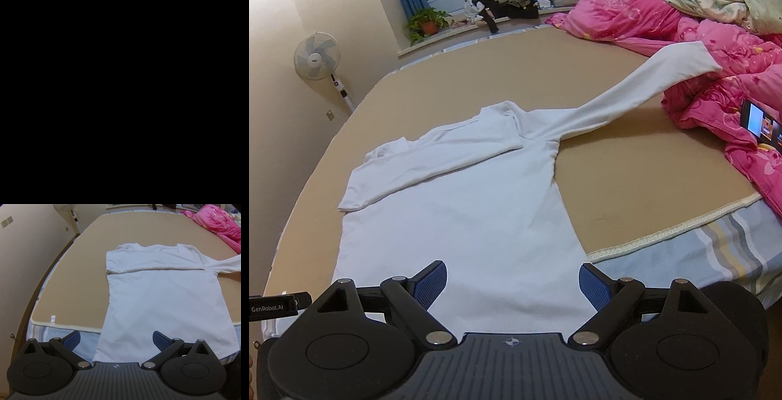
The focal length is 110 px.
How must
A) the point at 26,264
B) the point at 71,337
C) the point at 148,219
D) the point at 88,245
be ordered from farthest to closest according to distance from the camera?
the point at 26,264 > the point at 148,219 > the point at 88,245 > the point at 71,337

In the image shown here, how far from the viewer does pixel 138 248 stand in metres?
0.507

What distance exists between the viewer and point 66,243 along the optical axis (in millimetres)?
1797

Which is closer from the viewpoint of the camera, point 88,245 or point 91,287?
point 91,287

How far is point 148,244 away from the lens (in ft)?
1.788

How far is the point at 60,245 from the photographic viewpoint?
1646mm

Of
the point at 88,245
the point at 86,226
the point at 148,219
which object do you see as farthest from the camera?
the point at 86,226

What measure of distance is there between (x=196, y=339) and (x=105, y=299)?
314 millimetres

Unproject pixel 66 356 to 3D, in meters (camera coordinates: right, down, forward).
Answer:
(-0.037, 0.037, 0.067)

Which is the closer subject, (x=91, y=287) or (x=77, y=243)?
(x=91, y=287)

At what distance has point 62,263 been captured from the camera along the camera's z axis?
1.884ft

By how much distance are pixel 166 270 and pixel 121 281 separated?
0.606ft

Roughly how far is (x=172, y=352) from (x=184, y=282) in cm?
36.7

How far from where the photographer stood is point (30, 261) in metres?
1.103

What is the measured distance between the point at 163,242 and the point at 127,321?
1.726ft

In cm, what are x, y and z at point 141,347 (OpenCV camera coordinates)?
(5.9, 11.1, 26.9)

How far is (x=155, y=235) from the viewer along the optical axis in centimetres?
60.8

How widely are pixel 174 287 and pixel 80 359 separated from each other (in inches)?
14.71

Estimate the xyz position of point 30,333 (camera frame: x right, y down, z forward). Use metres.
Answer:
(-0.378, 0.128, 0.361)

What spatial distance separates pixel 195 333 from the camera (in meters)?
0.259

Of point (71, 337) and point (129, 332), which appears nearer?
point (71, 337)

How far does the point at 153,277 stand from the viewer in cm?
38.9

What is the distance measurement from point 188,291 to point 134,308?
205 mm
